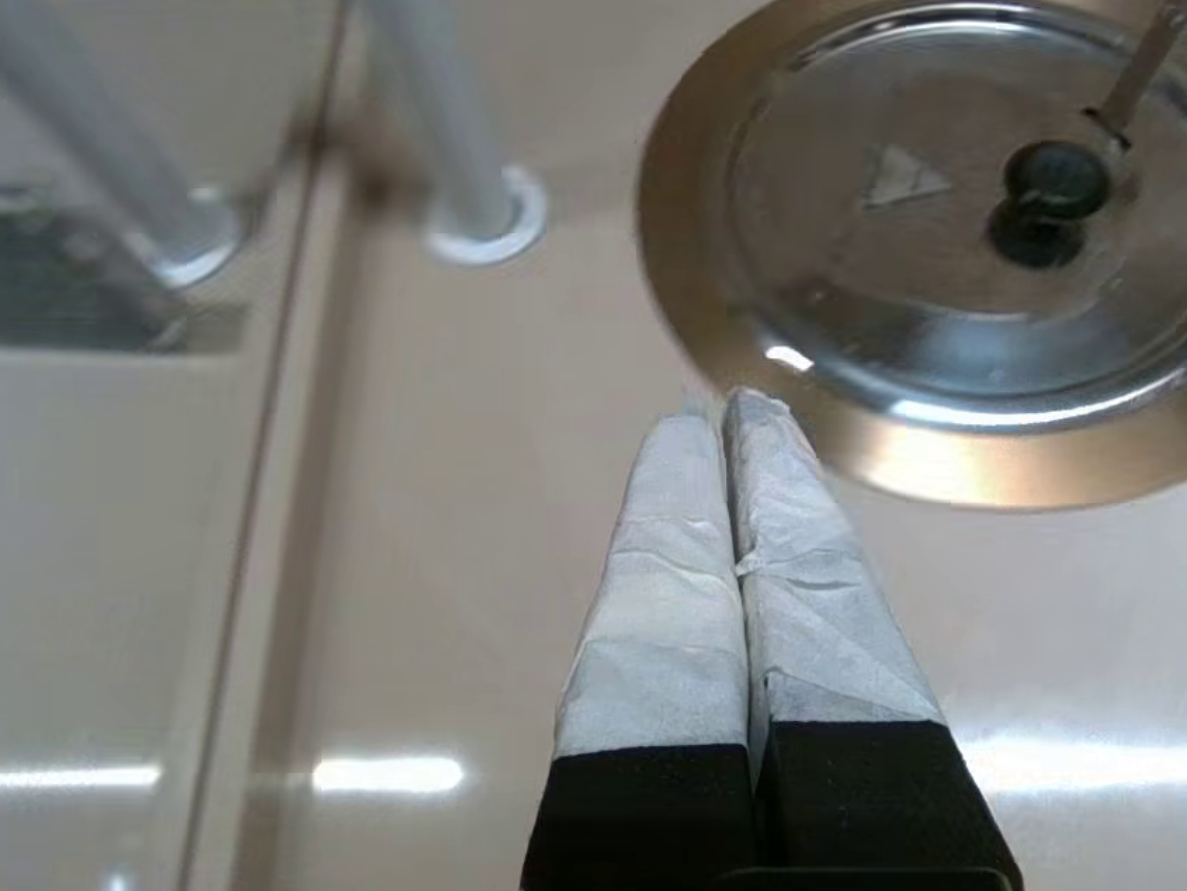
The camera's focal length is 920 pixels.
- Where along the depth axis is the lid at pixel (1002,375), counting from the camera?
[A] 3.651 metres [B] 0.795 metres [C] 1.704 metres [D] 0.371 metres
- D
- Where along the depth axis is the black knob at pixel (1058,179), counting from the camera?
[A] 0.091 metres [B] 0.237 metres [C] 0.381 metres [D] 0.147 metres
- C
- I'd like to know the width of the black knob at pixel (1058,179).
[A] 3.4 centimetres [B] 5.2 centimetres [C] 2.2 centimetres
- A
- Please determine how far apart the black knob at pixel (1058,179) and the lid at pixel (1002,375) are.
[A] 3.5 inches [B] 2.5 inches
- A
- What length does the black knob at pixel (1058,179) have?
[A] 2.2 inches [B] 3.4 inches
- A
